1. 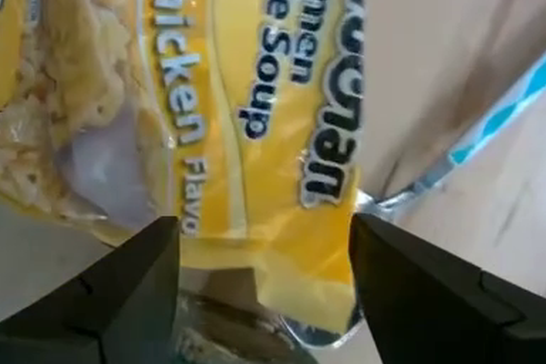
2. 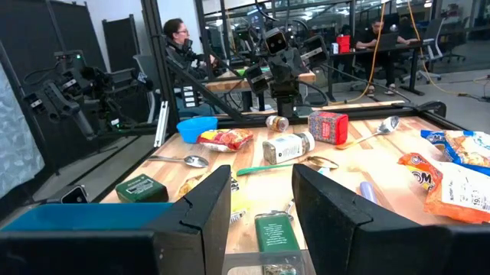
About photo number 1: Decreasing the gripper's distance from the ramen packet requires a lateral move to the left.
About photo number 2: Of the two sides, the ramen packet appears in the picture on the right.
